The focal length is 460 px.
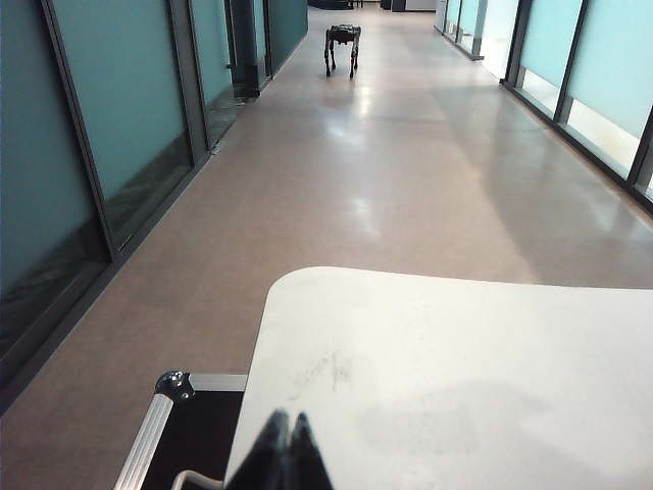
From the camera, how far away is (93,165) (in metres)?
1.461

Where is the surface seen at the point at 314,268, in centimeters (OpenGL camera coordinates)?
(-1.8, -2.0, -40.5)

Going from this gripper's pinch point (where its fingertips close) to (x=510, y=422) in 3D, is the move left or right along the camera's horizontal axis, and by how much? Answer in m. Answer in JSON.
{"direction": "right", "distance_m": 0.113}

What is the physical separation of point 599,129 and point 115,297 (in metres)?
2.498

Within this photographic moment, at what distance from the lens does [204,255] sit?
1718 mm

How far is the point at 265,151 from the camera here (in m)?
2.610

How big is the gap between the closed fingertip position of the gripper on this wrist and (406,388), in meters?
0.212

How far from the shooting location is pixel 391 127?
118.94 inches

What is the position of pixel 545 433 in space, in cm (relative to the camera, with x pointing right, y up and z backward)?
(12.1, -10.8, -26.9)

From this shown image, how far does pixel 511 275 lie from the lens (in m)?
1.660

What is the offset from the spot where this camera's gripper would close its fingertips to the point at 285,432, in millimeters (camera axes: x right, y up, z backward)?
(-19, -68, -169)

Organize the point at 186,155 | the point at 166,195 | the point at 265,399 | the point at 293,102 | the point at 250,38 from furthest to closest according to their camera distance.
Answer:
the point at 293,102 > the point at 250,38 > the point at 186,155 > the point at 166,195 > the point at 265,399

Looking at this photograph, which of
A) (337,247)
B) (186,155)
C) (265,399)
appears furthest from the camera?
(186,155)

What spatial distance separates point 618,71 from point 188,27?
206.6 cm

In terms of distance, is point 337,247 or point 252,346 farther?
point 337,247

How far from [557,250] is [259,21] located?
8.849ft

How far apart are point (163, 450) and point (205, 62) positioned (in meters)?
2.325

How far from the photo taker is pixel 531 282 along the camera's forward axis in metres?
1.631

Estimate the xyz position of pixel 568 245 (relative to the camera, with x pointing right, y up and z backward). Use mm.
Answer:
(923, 4, -1839)

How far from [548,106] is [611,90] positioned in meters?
0.758

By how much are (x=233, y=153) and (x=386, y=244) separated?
119.0cm

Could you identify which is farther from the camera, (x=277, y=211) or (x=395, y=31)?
(x=395, y=31)

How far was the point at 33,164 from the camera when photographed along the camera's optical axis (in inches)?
47.83

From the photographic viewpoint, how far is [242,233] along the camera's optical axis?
1.863 metres

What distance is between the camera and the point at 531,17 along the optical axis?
331.9cm

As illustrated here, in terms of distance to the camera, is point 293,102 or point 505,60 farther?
point 505,60

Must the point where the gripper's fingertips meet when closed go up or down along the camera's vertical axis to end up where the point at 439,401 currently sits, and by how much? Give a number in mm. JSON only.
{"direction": "down", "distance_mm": 58}
